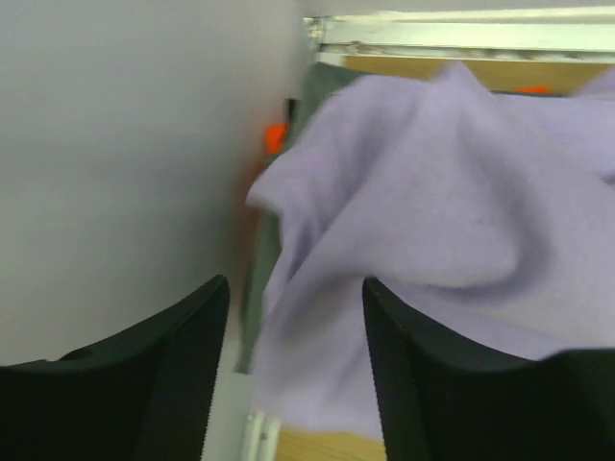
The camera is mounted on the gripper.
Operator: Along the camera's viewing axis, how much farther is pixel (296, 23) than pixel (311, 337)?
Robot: about 178 mm
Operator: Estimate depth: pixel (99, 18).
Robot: about 176 mm
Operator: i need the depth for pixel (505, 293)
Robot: about 148 mm
